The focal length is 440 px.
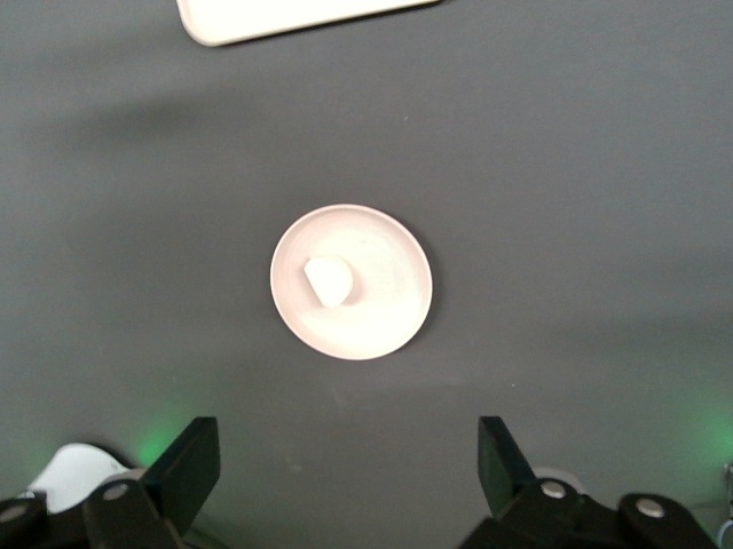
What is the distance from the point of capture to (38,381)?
68.5 centimetres

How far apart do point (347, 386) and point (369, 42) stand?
16.69 inches

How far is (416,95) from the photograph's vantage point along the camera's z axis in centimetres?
47.6

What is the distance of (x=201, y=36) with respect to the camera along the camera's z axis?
483 mm

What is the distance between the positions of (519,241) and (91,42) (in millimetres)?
546

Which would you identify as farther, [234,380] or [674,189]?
[234,380]

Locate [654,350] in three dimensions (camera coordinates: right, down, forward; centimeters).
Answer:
(34.5, 9.0, 53.1)

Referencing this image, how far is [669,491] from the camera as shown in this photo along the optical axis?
59.1cm

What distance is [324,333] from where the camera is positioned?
575 mm

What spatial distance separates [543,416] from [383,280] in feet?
0.924

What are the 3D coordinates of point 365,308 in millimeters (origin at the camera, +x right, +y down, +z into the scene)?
(-4, 40, 555)

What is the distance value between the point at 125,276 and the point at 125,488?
22.14 inches

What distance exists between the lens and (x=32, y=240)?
23.71 inches

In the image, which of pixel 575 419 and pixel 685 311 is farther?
pixel 575 419

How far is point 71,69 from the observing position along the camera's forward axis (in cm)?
52.0

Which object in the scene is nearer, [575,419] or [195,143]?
[195,143]

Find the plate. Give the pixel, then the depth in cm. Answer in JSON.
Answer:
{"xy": [391, 300], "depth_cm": 54.2}

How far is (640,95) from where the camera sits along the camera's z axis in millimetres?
446
